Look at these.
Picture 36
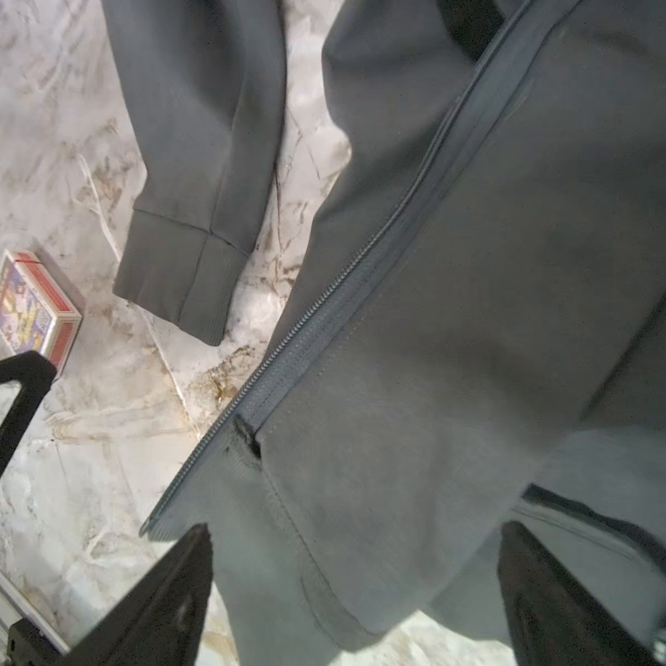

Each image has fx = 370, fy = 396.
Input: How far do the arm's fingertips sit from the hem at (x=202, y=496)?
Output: 9.8 cm.
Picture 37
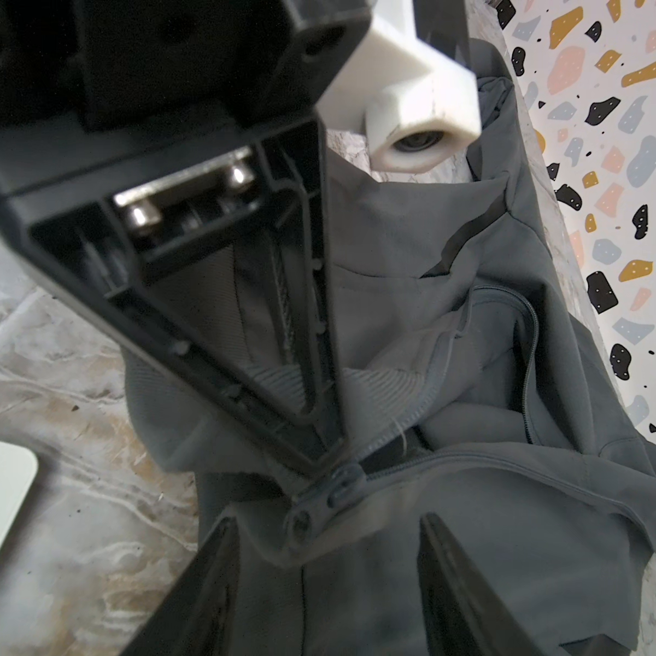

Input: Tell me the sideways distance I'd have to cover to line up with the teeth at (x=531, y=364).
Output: 18.3 cm right.
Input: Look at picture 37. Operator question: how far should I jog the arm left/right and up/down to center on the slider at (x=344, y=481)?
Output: 0.5 cm right and 0.8 cm up.
